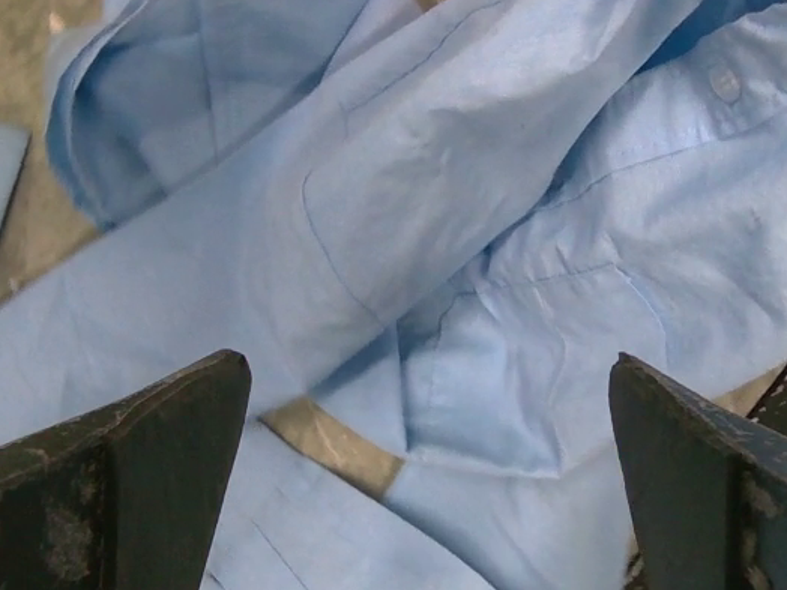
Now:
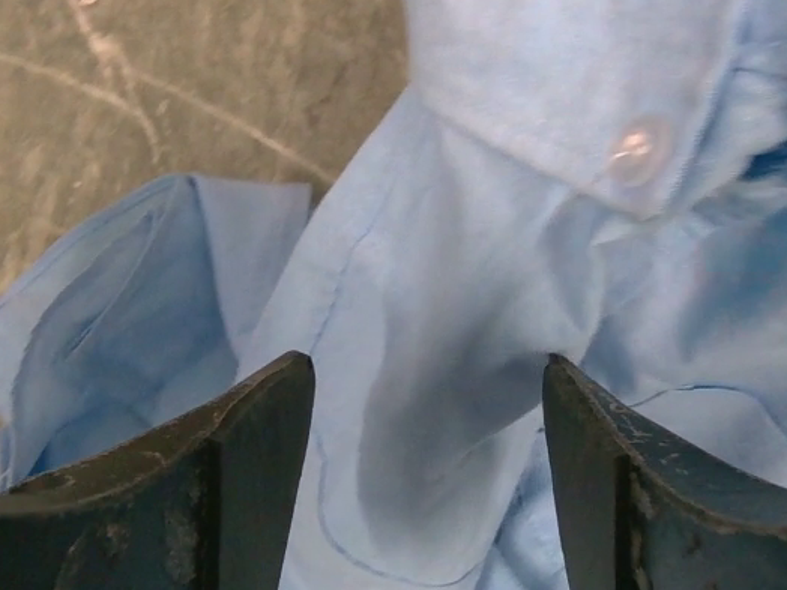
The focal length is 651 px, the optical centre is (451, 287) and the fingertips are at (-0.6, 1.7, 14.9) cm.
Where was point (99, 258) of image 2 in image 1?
out of view
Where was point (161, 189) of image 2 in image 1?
out of view
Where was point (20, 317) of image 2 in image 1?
out of view
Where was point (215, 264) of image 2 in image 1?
[352, 30]
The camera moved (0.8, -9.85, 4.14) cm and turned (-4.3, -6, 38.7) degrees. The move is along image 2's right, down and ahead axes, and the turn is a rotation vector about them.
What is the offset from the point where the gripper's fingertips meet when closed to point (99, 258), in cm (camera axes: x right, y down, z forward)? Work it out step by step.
Same point in image 1: out of view, so can't triangulate
Depth: about 26.9 cm
Right of the camera: about -14.7 cm
Down from the camera: about -1.2 cm
Offset = (right, down, depth) - fingertips = (-14.7, -1.2, 26.9) - (-0.6, 1.7, 14.9) = (-14.1, -2.9, 12.0) cm
Between the fingers? no
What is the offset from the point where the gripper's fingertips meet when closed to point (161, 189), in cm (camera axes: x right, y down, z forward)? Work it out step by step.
Same point in image 1: out of view, so can't triangulate
Depth: about 29.3 cm
Right of the camera: about -13.2 cm
Down from the camera: about -4.5 cm
Offset = (right, down, depth) - fingertips = (-13.2, -4.5, 29.3) - (-0.6, 1.7, 14.9) = (-12.6, -6.2, 14.4) cm
Between the fingers? no
